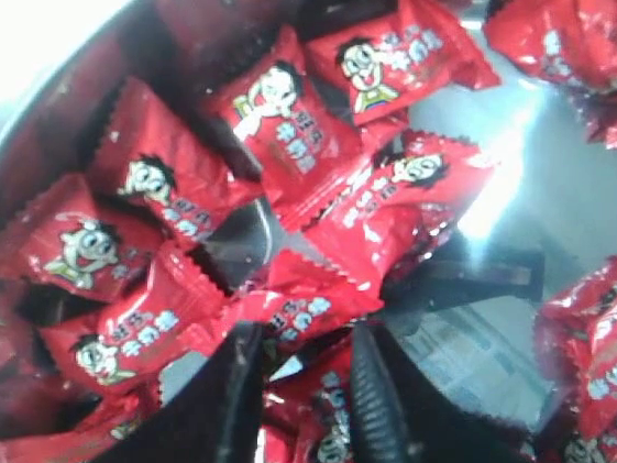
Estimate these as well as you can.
From this vantage point, how far off is pixel (x=73, y=75)?
A. 17.5 cm
B. 10.4 cm
Answer: B
Could you figure out which of pixel (x=492, y=401) and pixel (x=332, y=355) is farther away?
A. pixel (x=332, y=355)
B. pixel (x=492, y=401)
Answer: B
Please tell me the depth of pixel (x=180, y=416) as seen from the camera.
A. 15.1 cm
B. 4.1 cm
C. 7.8 cm
Answer: C
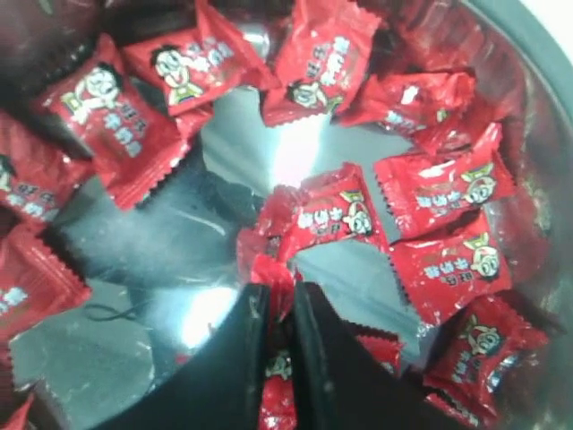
From this vantage point, how far off is pixel (x=561, y=263)?
A. 7.4 cm
B. 14.7 cm
Answer: B
Please tell me the depth of pixel (x=116, y=305) as seen from the camera.
A. 13.9 cm
B. 5.0 cm
C. 7.0 cm
D. 9.9 cm
Answer: A
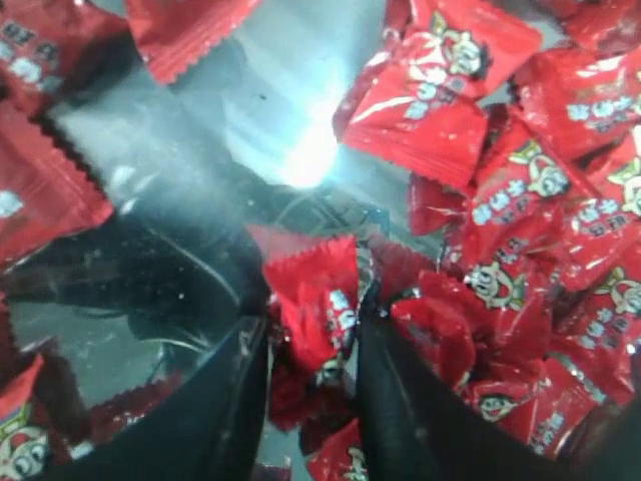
From this vantage point, how far off is pixel (x=192, y=326)?
A. 19.5 cm
B. 12.1 cm
Answer: B
Please tell me the depth of pixel (x=321, y=197) as seen from the camera.
A. 12.5 cm
B. 23.4 cm
C. 43.7 cm
Answer: A
